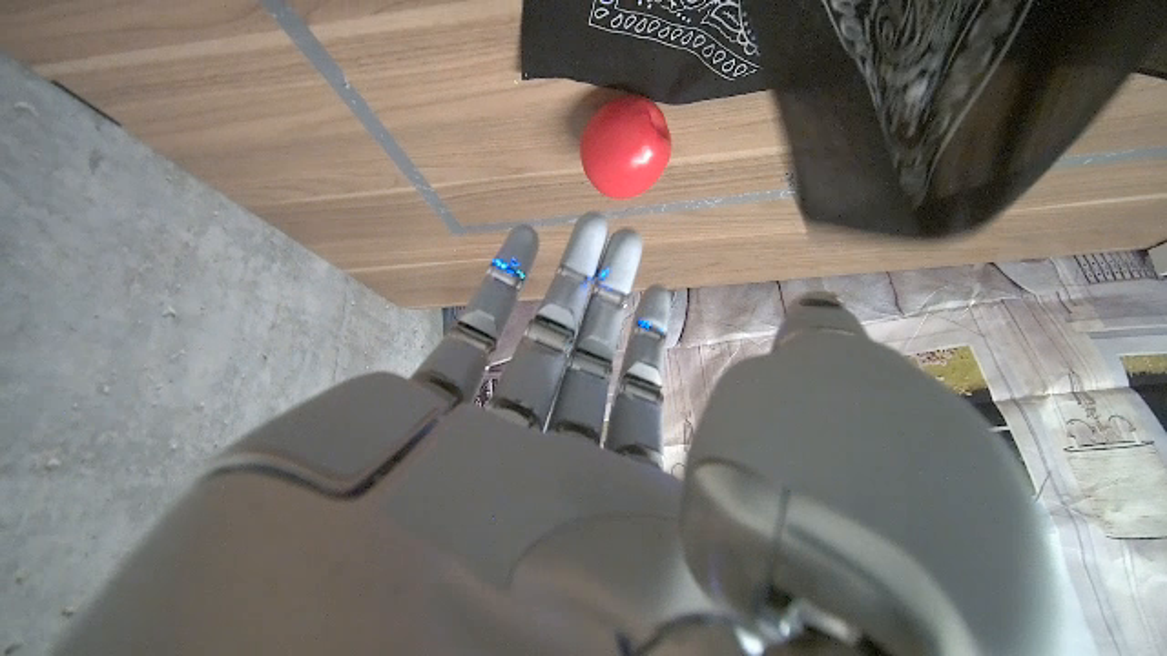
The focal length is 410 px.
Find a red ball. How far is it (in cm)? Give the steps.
Pixel: (624, 143)
Opposite edges: (578, 147), (671, 147)
Span in pixels = 671 - 578 = 93 px
Actual span ~ 7.9 cm
Depth = focal length * actual span / span in pixels = 410 * 7.9 / 93 = 34.8 cm
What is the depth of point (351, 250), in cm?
58.1
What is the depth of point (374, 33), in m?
0.30
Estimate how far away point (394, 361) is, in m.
0.77
